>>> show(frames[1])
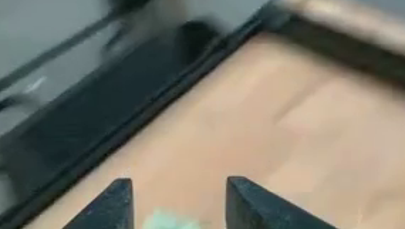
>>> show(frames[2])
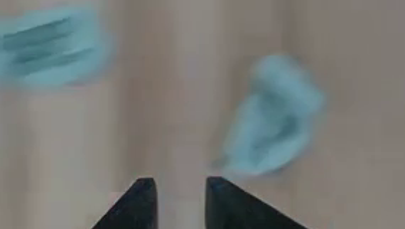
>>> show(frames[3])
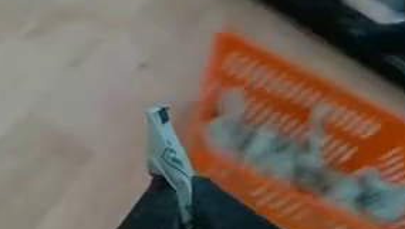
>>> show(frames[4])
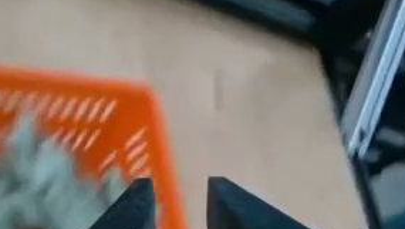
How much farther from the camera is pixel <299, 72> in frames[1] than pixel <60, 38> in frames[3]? 37.0 cm
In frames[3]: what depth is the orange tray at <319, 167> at 31.5 cm
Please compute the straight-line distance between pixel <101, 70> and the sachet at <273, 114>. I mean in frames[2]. 7.3 cm
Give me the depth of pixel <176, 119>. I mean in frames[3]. 31.6 cm
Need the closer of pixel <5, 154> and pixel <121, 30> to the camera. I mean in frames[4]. pixel <5, 154>
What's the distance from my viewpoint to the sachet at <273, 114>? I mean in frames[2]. 19.7 cm
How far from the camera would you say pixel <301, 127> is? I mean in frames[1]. 60.0 cm
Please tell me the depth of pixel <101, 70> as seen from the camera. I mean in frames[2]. 18.5 cm
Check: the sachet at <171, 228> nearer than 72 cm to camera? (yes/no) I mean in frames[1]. yes
